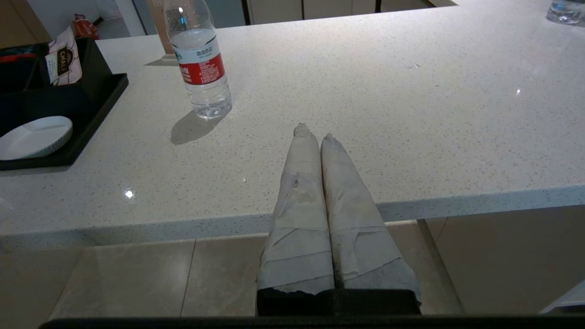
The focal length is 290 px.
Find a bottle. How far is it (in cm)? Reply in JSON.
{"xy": [199, 59], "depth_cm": 40.4}
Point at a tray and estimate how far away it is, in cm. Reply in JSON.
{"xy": [69, 119], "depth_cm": 48.1}
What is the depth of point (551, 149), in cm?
36.9
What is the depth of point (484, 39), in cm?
59.3
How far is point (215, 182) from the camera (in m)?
0.370
